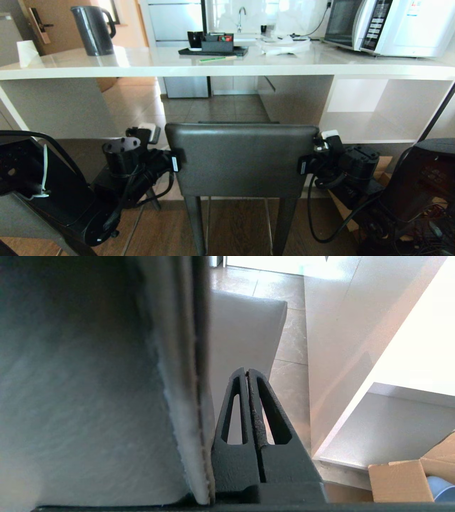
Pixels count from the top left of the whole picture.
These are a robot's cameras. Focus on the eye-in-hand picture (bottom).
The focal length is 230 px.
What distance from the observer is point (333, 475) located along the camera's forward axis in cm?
74.8

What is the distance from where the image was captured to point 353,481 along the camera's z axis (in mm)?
737

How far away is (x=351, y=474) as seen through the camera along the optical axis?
0.751 metres

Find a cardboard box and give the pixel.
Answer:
(405, 482)
